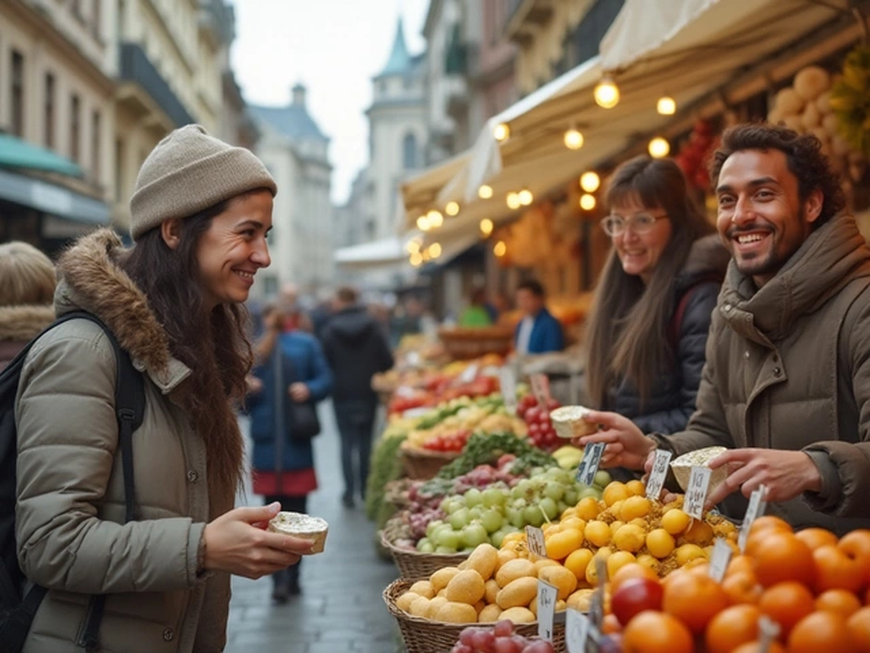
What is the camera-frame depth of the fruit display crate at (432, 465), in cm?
624.2
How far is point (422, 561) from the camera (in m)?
3.879
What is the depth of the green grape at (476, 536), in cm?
396.3
